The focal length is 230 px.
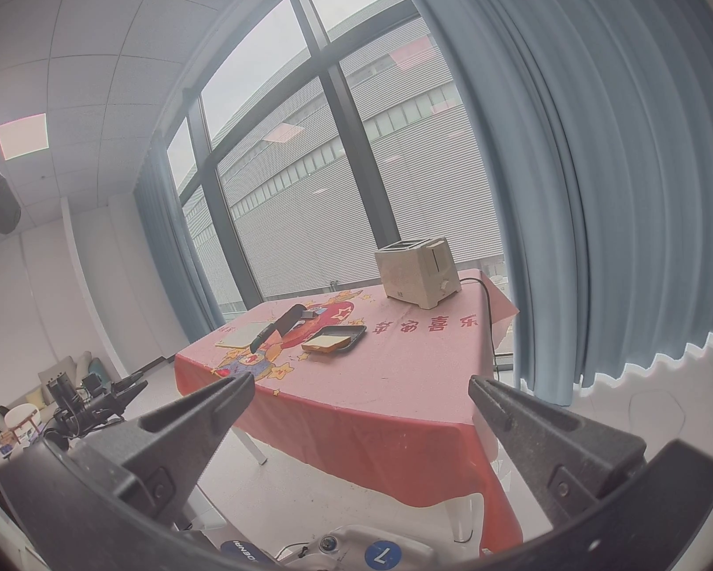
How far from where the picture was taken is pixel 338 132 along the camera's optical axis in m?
1.097

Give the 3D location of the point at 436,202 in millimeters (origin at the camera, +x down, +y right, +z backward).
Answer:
(-400, 385, -1022)

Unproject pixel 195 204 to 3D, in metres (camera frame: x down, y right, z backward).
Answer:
(-0.828, -1.731, -2.050)

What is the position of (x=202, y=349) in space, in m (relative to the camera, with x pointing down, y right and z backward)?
(0.285, -0.659, -0.865)

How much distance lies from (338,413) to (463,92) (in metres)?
1.049

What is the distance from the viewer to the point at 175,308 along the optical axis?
119.46 inches

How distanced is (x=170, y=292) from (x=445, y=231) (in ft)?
12.263

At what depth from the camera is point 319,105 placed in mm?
1072

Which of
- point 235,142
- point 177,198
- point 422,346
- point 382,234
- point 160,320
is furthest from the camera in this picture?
point 160,320

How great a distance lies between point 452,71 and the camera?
604 mm

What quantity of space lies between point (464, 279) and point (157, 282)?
4.335 metres

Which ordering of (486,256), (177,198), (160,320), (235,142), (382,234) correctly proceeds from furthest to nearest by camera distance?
(160,320), (177,198), (235,142), (382,234), (486,256)

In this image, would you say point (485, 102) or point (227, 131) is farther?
point (227, 131)

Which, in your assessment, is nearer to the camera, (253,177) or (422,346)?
(422,346)

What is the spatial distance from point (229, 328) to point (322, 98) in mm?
1349

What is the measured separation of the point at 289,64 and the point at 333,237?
1.194m

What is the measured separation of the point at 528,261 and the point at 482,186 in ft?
1.314

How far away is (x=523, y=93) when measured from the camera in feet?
1.546

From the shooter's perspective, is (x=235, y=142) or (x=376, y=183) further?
(x=235, y=142)

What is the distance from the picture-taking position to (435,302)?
56.8 centimetres

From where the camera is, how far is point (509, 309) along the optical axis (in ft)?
2.352

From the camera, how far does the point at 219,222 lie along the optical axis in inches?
72.32

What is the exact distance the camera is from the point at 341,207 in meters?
1.283
